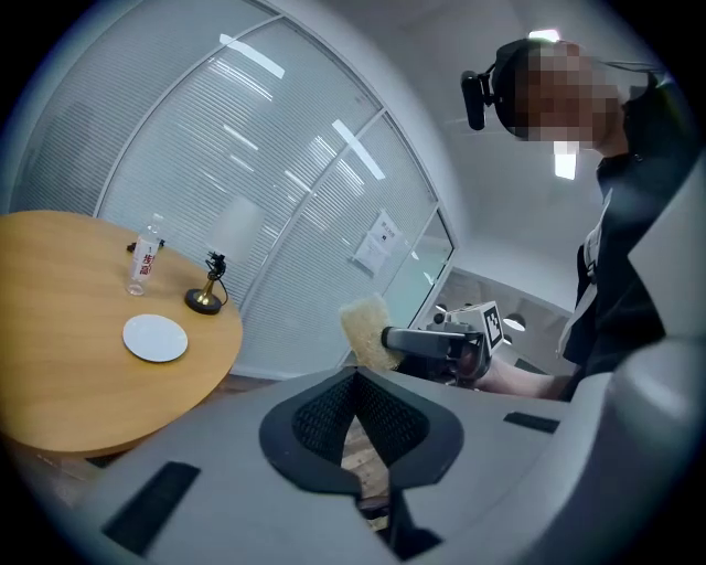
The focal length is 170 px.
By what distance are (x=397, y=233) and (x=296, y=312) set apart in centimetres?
109.2

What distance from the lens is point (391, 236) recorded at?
4.619 ft

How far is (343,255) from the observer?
1.23 m

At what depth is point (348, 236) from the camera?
3.904 feet

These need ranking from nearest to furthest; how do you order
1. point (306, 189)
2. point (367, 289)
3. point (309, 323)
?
point (306, 189), point (309, 323), point (367, 289)

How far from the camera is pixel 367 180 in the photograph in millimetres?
1108

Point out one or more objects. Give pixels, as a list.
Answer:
- plate [153,336]

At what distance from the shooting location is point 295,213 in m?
0.93

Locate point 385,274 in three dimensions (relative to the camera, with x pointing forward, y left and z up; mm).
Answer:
(1534, -299, 95)

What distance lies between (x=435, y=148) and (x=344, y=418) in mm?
2055

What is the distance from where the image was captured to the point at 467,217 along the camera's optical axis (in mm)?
2001

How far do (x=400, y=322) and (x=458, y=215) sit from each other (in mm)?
1582

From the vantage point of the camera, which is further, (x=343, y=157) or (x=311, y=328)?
(x=311, y=328)

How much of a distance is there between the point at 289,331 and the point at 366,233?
0.97 meters

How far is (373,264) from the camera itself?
1.41 meters

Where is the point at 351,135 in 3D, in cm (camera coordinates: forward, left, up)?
(91.3, 1.5, 102.4)

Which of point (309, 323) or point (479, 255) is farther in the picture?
point (479, 255)

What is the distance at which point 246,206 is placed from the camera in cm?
40.9
